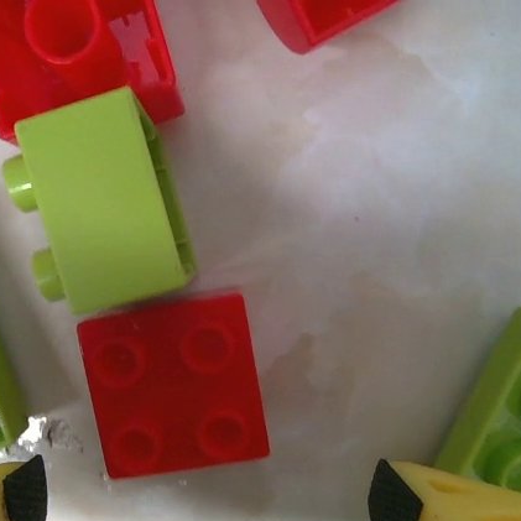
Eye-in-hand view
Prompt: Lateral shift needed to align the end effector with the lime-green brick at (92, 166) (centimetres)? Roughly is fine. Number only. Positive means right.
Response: -2

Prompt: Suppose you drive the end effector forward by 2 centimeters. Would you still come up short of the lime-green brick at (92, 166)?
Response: No.

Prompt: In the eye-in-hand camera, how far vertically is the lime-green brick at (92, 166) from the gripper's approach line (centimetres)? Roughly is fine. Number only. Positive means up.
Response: +6

